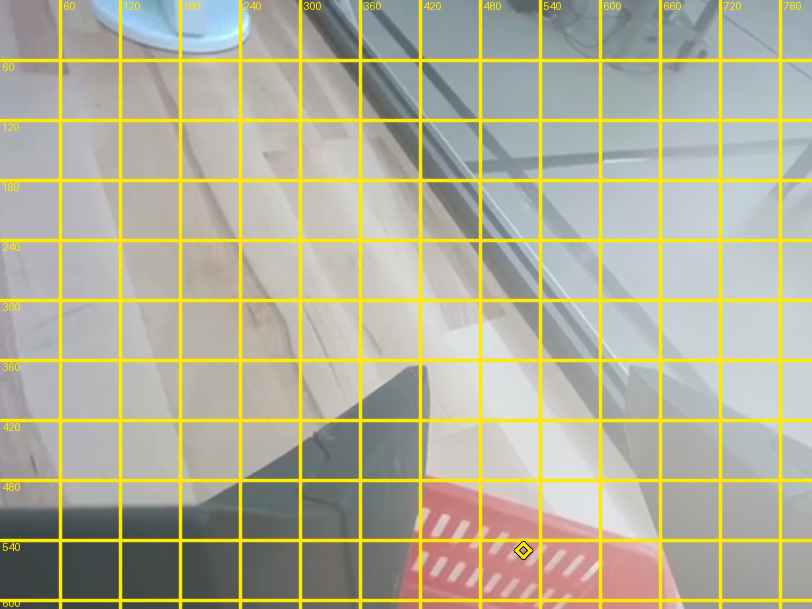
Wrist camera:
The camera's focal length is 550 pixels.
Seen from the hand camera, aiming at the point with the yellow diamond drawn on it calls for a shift down.
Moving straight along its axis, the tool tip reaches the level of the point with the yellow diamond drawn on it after 0.051 meters.
